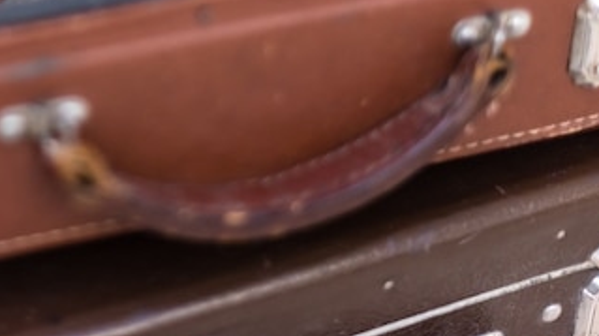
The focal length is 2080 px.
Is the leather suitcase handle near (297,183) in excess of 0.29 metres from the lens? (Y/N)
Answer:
Y.
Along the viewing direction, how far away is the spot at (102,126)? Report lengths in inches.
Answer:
I'd say 21.5 inches.
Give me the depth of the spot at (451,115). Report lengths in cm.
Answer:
Roughly 56.5 centimetres from the viewpoint.
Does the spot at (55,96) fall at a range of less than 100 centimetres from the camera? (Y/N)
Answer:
Y.
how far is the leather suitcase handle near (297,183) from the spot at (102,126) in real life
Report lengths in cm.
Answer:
approx 5.9 centimetres
